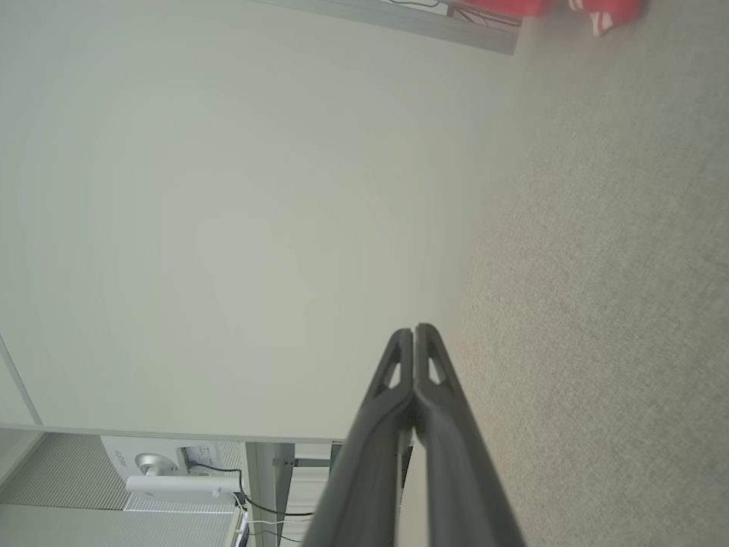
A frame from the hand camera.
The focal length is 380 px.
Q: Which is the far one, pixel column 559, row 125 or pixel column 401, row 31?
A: Pixel column 401, row 31.
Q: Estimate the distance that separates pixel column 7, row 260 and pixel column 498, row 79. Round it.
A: ~97 cm.
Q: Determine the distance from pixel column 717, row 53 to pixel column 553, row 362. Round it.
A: ~16 cm.
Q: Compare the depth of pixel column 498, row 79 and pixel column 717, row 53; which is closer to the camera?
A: Pixel column 717, row 53.
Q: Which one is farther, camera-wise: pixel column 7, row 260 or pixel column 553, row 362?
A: Pixel column 7, row 260.
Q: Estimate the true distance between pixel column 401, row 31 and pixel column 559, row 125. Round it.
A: ~49 cm.
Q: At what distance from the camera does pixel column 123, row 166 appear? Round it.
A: ~72 cm.
